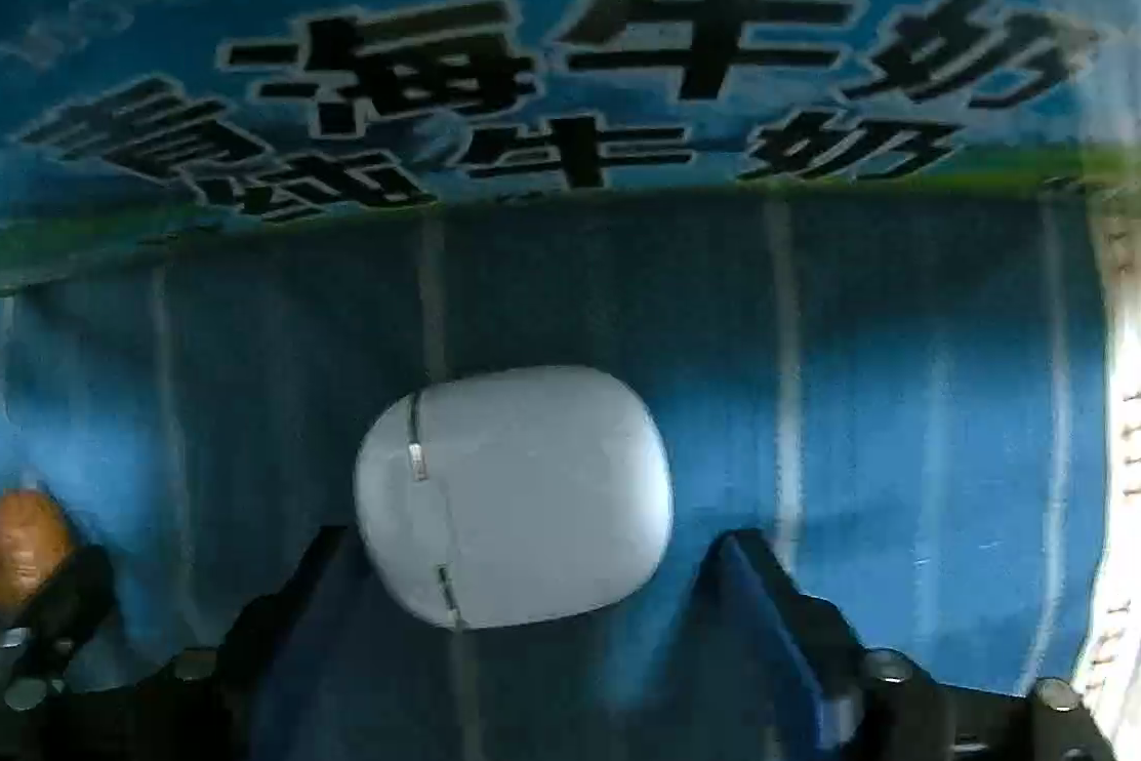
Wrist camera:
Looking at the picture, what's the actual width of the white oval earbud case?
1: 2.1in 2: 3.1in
1
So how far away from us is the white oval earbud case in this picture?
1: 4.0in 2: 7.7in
1
